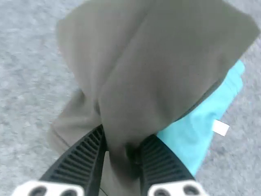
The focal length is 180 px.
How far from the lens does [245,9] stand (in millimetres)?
280

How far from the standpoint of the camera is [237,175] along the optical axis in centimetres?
28.4

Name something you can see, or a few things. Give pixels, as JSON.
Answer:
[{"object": "teal shirt", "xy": [203, 131]}, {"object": "white tag", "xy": [220, 127]}, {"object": "olive shirt", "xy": [163, 61]}]

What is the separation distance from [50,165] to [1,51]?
0.175m

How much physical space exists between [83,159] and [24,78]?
0.220m

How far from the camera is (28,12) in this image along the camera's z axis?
0.856 feet

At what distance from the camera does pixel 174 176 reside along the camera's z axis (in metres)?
0.085

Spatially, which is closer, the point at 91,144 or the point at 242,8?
the point at 91,144

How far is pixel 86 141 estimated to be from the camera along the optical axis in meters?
0.108

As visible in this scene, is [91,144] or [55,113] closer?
[91,144]

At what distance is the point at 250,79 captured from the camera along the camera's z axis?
0.282 meters

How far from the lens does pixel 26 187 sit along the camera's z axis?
7.1cm

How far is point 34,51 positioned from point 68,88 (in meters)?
0.070

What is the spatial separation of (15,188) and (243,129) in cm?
35.0

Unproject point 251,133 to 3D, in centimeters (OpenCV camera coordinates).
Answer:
(18.0, 5.5, 28.4)

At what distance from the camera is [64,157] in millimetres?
93

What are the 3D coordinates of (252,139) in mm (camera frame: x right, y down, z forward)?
(181, 64, 284)
